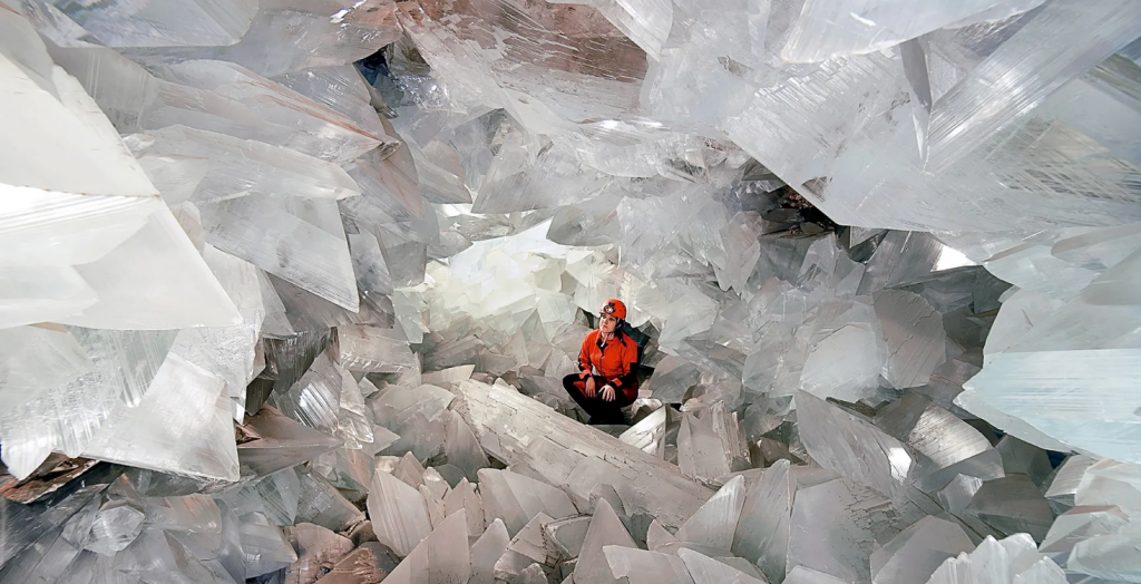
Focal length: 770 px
### Guess how far the translucent crystal seen at (x=569, y=467) is from the lens. No need to be exact.
4.0 m

